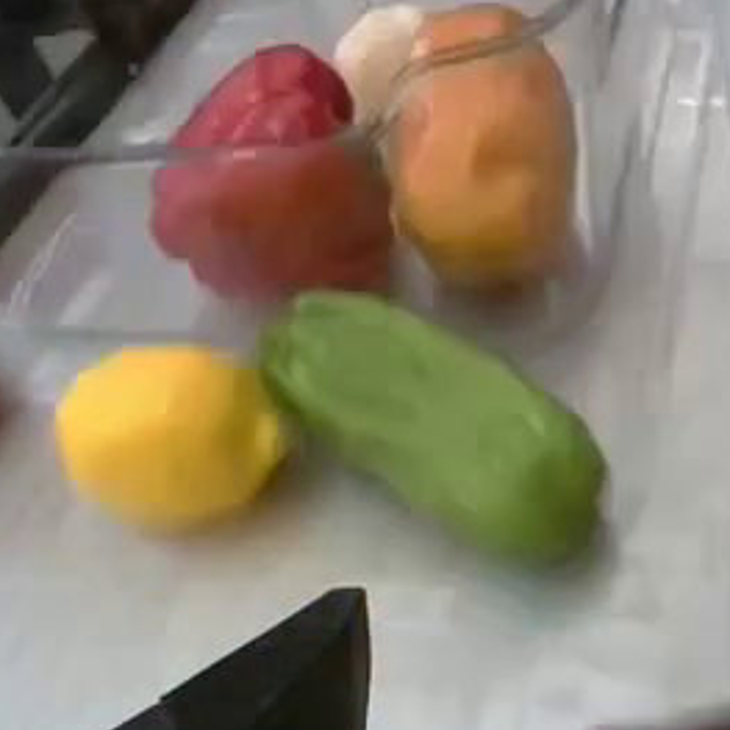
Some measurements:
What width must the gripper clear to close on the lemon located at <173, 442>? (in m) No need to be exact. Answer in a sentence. The width across the lemon located at <173, 442> works out to 0.06 m.
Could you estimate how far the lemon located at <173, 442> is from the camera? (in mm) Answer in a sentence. The estimated depth of the lemon located at <173, 442> from the camera is 246 mm.
